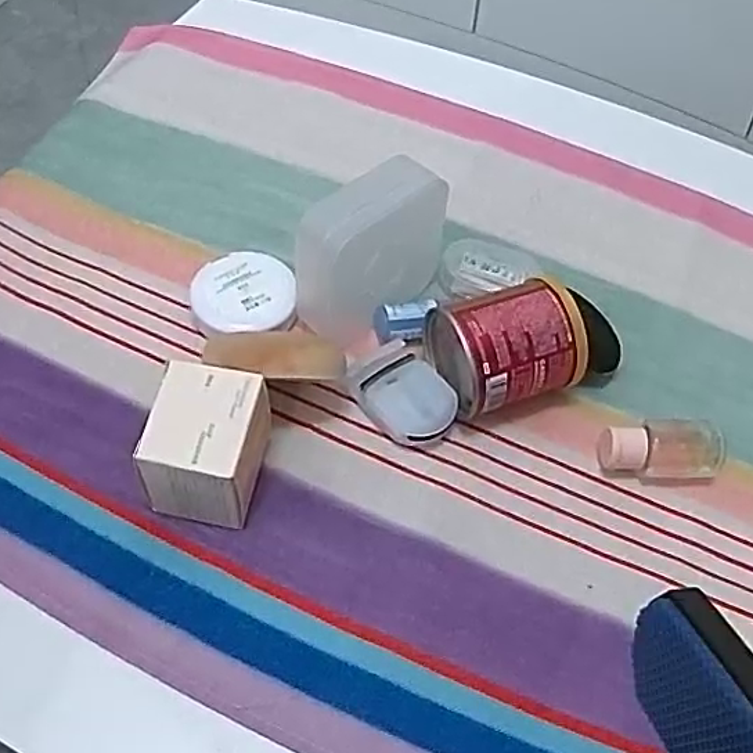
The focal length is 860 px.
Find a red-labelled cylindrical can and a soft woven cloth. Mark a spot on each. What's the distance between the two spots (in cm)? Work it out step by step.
Red-labelled cylindrical can: at (518, 342), depth ≈ 37.6 cm
Soft woven cloth: at (418, 623), depth ≈ 34.6 cm
Offset across the image ≈ 12.9 cm
Depth offset = 37.6 − 34.6 = 3.0 cm
Straight-line distance = √(offset across the image² + depth offset²) = √(12.9² + 3.0²) = 13.2 cm
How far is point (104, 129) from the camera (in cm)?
55.2
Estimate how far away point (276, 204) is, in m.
0.50
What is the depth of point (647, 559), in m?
0.36
